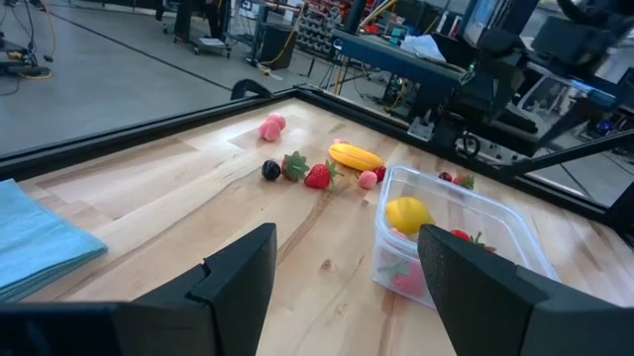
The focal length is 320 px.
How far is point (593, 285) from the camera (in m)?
0.460
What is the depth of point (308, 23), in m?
3.796
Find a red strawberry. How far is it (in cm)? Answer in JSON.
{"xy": [322, 173], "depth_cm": 45.0}
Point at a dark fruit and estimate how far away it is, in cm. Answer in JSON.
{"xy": [271, 171], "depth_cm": 43.4}
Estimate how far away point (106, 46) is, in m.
3.023
